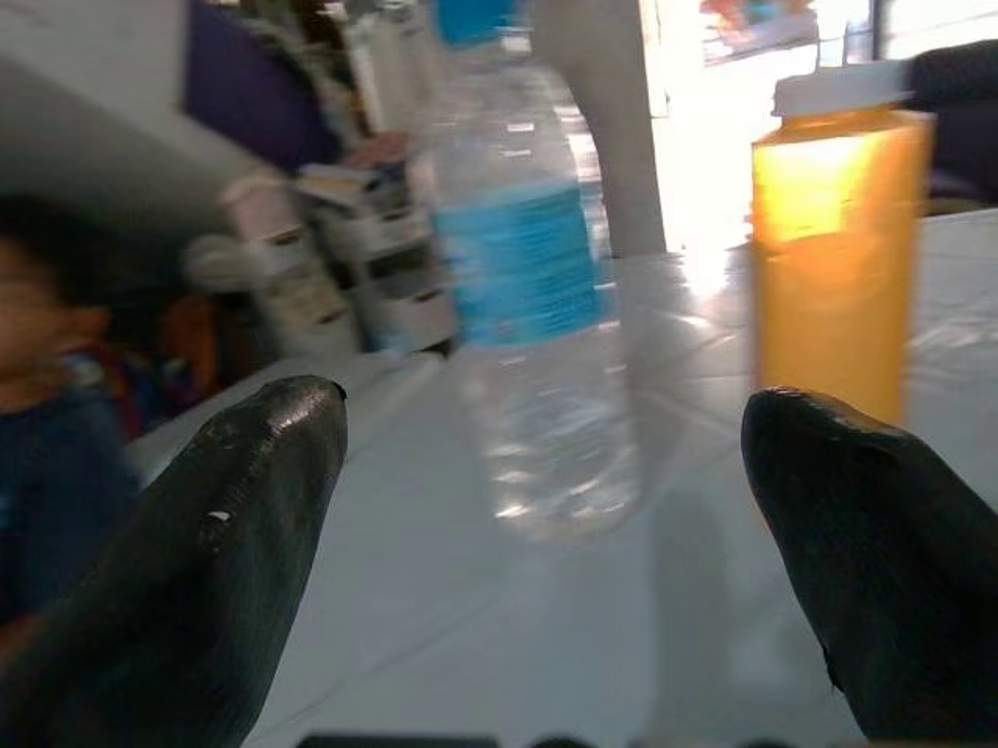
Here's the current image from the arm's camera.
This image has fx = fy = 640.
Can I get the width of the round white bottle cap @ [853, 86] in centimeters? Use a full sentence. To grasp the round white bottle cap @ [853, 86], the gripper must open about 1.3cm.
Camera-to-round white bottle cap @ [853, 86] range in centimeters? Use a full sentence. Measured from the camera, the round white bottle cap @ [853, 86] is 18.2cm away.
